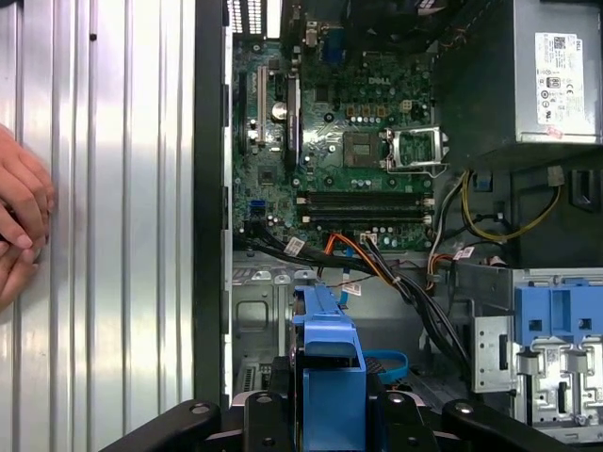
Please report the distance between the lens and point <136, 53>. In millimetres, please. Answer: The depth is 441 mm.
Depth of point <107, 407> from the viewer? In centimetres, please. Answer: Roughly 42.6 cm from the viewpoint.
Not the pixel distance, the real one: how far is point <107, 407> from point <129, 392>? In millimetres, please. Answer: That's roughly 30 mm.
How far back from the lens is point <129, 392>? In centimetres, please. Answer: Roughly 42.8 cm from the viewpoint.
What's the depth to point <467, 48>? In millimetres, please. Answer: Somewhere near 381 mm.
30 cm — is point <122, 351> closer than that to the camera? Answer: Nope.
